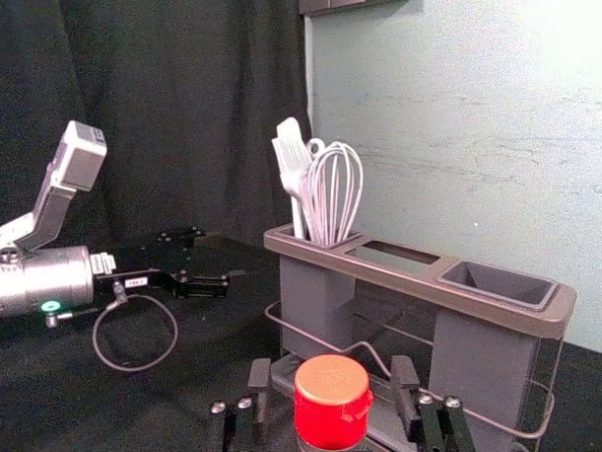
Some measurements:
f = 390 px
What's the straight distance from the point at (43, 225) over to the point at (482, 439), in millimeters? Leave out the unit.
374
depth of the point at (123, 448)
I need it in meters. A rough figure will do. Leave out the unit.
0.33
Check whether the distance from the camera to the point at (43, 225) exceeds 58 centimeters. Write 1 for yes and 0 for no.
0
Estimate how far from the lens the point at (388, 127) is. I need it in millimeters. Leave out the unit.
859
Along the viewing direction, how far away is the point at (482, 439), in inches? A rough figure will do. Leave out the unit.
10
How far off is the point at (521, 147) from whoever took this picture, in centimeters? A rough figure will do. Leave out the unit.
70
